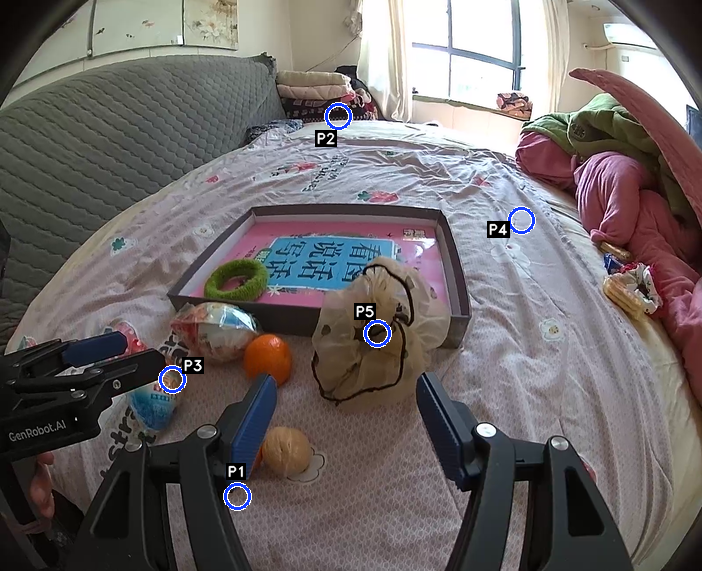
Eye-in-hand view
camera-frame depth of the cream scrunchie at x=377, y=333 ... 19.0 cm.
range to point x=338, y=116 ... 155.1 cm.
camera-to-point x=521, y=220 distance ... 40.6 cm.
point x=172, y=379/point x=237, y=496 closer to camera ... Point x=237, y=496.
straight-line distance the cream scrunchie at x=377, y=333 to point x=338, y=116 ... 193.1 cm.
